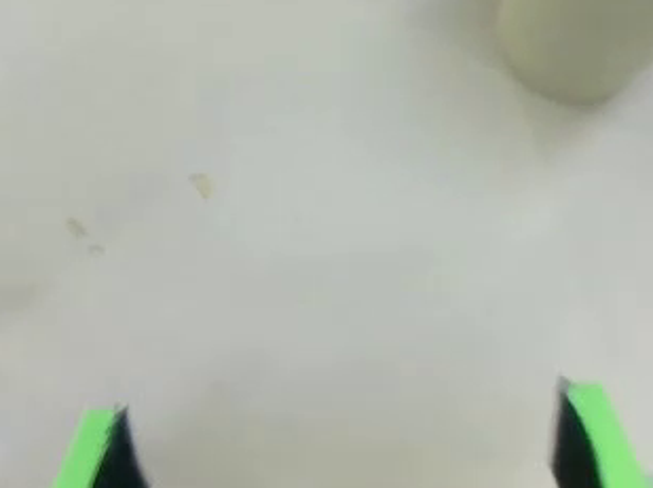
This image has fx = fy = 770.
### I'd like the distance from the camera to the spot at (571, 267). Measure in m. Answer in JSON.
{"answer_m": 0.308}

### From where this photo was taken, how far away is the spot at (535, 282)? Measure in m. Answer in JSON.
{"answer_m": 0.308}

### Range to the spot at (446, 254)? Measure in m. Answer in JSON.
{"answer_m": 0.312}

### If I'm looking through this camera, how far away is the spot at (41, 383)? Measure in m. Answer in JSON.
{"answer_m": 0.317}

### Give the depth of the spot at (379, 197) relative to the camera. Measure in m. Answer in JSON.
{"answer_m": 0.315}

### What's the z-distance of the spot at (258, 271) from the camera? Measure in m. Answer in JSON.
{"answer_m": 0.316}

